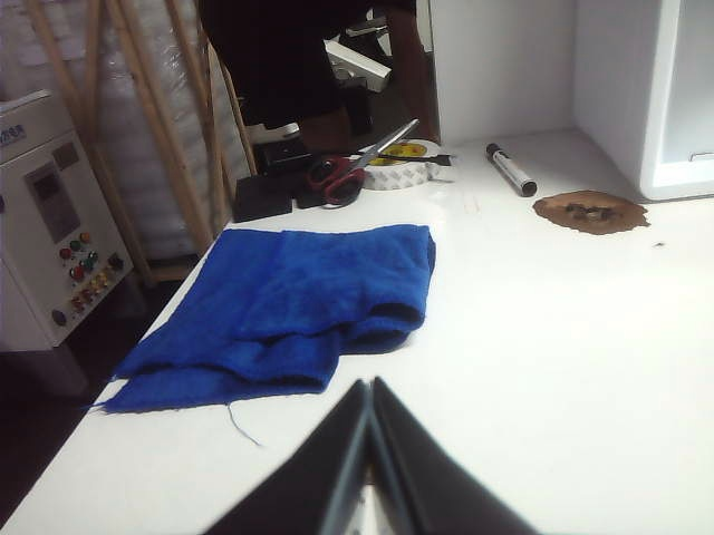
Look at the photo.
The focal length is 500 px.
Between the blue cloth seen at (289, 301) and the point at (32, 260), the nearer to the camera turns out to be the blue cloth seen at (289, 301).
